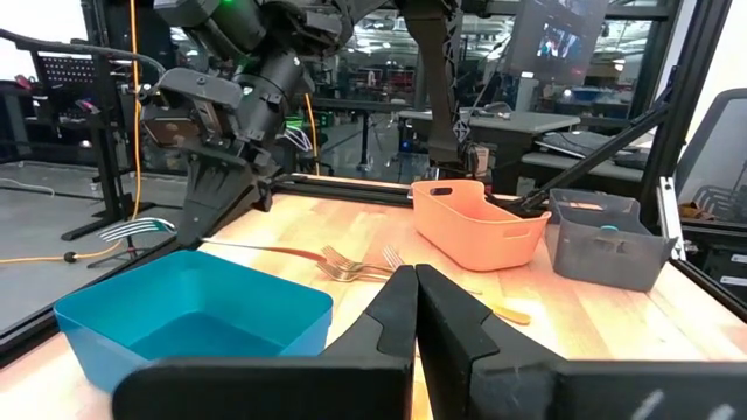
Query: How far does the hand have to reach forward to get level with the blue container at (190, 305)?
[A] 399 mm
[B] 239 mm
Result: [B]
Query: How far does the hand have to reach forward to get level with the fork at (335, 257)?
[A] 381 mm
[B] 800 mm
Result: [A]
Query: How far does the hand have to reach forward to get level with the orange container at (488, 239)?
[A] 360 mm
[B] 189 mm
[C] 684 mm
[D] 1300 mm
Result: [A]
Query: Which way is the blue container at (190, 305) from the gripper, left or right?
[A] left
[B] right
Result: [A]
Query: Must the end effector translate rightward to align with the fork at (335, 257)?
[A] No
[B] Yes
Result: [A]
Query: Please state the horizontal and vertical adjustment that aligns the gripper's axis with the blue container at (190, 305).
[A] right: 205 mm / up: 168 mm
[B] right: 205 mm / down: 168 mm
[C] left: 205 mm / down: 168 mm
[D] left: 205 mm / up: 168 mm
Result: [C]
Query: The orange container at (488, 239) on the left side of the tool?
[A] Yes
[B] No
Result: [B]
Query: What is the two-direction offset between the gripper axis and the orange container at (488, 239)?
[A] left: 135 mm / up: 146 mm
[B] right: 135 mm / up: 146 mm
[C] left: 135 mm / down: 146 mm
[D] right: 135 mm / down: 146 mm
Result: [D]
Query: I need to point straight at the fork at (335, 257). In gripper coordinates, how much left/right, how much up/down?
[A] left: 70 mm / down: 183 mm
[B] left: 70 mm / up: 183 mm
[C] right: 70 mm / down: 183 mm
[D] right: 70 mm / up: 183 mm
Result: [A]
